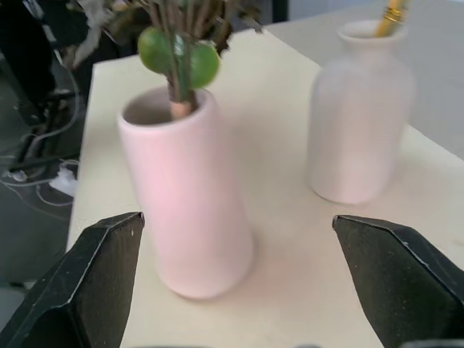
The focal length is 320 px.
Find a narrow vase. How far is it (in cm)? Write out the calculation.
Position in the image: (358, 120)
Endpoints: (336, 201), (377, 38)
Apparent size = √((377 - 336)² + (201 - 38)²) = 168 px
Real size ≈ 13.3 cm
Depth = focal length × real size / apparent size = 320 × 13.3 / 168 = 25.3 cm
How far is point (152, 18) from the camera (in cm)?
15.8
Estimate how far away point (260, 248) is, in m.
0.26
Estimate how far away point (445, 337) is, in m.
0.06
